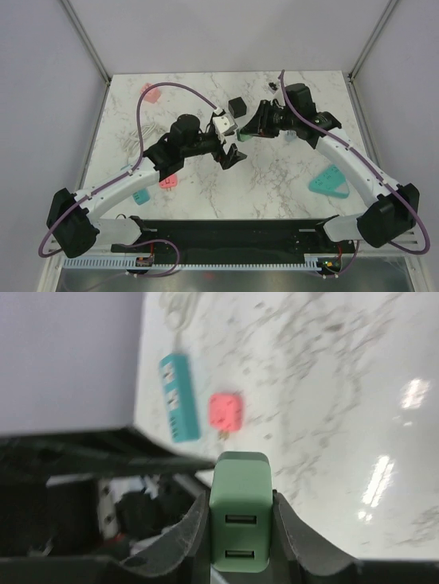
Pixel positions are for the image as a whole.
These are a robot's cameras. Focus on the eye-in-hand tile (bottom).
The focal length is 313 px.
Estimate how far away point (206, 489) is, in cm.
58.0
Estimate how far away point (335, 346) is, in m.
0.36
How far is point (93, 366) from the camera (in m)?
0.69
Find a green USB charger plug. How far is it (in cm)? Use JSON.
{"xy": [241, 511], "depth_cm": 12.0}
